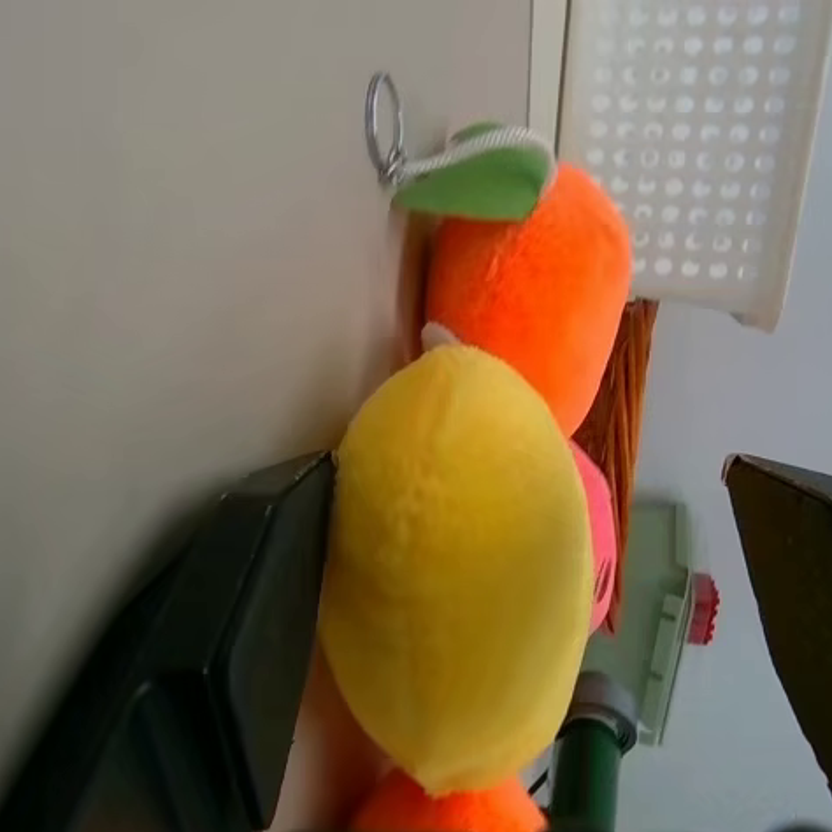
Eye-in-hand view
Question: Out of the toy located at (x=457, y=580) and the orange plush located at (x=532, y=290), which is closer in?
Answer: toy

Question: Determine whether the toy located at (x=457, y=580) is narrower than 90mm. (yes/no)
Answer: Yes

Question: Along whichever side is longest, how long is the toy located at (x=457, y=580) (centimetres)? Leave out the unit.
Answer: 7

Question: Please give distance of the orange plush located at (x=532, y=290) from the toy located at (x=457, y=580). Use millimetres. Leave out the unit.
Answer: 74

